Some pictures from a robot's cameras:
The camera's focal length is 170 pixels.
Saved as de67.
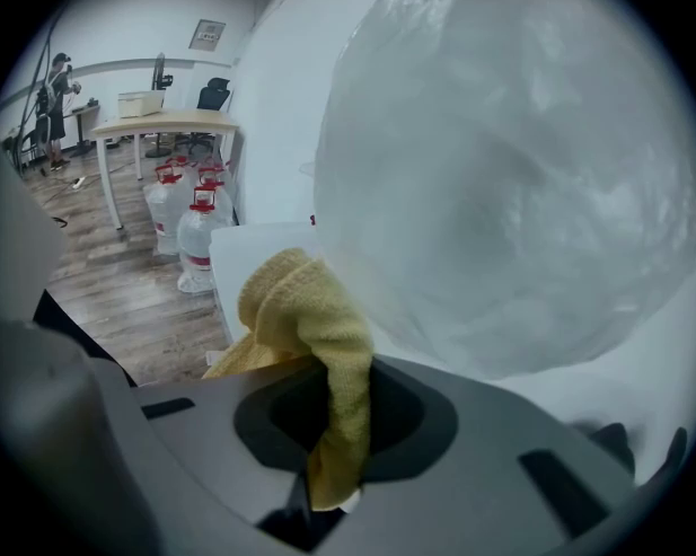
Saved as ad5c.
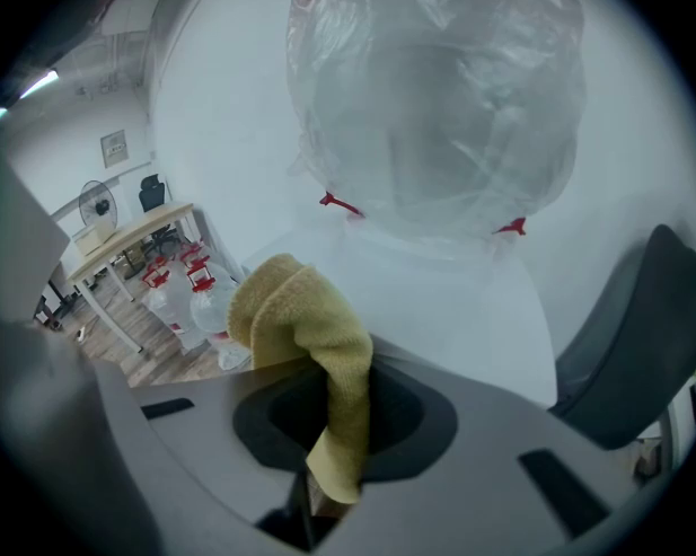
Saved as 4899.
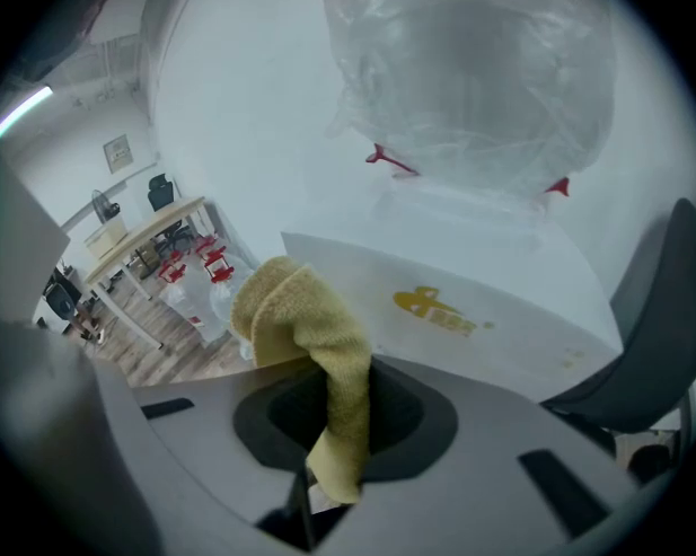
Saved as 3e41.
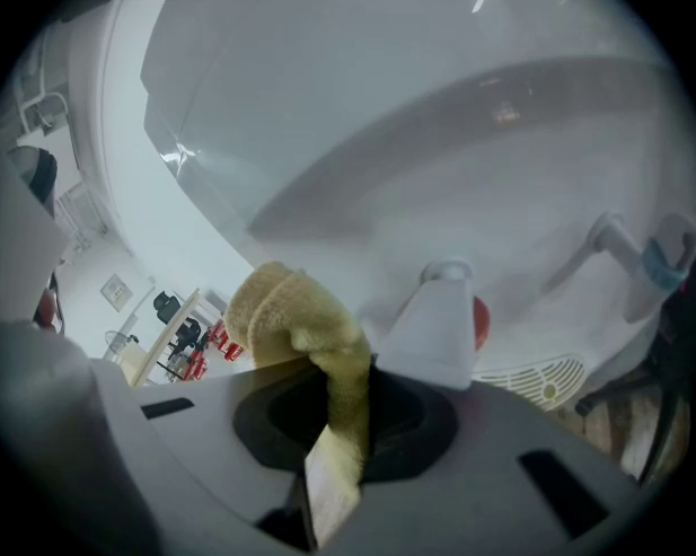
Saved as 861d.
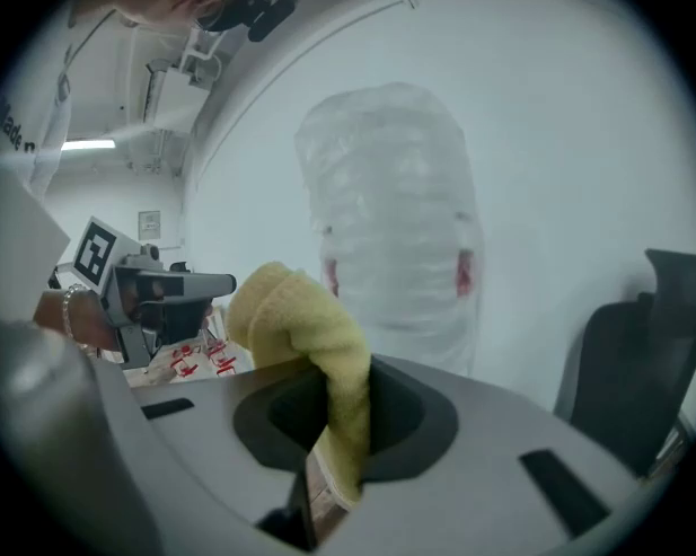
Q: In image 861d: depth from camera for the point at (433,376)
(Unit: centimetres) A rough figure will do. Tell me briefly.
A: Its depth is about 7 centimetres.
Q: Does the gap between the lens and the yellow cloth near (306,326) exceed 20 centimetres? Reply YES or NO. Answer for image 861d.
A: NO.
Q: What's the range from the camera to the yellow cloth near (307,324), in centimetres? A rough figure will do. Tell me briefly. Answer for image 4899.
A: Estimated at 8 centimetres.
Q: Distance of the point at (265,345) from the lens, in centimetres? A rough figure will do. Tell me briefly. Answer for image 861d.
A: The depth is 9 centimetres.
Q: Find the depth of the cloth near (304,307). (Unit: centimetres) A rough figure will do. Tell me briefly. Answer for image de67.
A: Roughly 8 centimetres.
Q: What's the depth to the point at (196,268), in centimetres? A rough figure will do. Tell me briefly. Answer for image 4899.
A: I'd estimate 77 centimetres.
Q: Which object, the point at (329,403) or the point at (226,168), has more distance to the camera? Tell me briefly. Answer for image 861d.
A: the point at (226,168)
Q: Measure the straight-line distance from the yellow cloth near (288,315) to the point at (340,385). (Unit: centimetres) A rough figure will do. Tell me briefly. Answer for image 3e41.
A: Roughly 5 centimetres in a straight line.
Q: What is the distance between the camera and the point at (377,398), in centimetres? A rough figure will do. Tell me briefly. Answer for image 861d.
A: Roughly 8 centimetres from the viewpoint.
